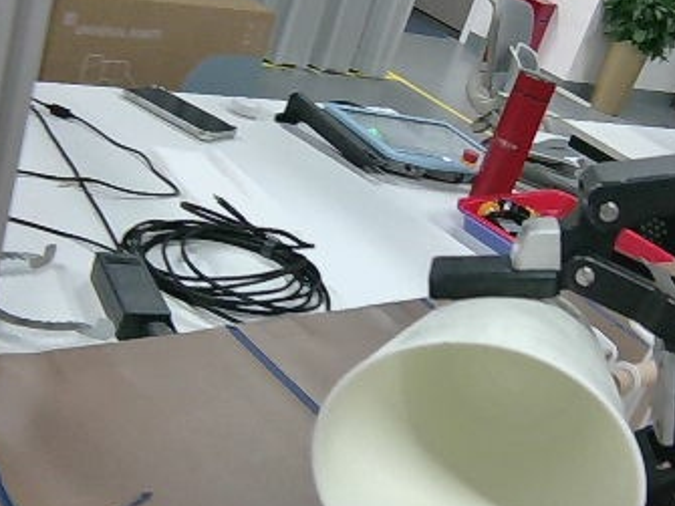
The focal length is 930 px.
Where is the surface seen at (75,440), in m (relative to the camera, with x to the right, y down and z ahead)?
(-0.162, 0.116, 0.597)

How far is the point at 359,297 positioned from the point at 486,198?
43.0 cm

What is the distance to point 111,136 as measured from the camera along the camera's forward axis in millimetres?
1247

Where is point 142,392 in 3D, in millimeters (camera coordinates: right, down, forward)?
(-135, 96, 662)

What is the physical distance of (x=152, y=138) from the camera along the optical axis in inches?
50.46

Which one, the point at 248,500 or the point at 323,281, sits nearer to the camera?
the point at 248,500

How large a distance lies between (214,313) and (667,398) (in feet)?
2.227

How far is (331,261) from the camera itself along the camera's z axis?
1.123m

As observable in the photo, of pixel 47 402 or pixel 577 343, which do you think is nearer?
pixel 577 343

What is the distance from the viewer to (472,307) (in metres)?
0.279

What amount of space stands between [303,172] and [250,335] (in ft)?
2.007

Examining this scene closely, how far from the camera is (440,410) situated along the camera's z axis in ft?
0.916

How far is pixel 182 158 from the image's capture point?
1.251 m

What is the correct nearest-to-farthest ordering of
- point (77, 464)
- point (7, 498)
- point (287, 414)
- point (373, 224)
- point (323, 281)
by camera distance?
point (7, 498), point (77, 464), point (287, 414), point (323, 281), point (373, 224)

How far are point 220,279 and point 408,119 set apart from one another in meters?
0.785

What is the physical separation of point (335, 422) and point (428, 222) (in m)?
1.094

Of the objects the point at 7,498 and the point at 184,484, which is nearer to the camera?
the point at 7,498

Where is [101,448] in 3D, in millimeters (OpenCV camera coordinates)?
(-146, 122, 597)

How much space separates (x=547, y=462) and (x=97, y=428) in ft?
1.321

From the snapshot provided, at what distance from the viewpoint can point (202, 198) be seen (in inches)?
45.73

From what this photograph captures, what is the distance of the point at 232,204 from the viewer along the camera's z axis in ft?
3.845

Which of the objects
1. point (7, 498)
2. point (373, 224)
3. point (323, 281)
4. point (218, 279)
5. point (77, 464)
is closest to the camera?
point (7, 498)

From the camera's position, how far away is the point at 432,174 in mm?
1485
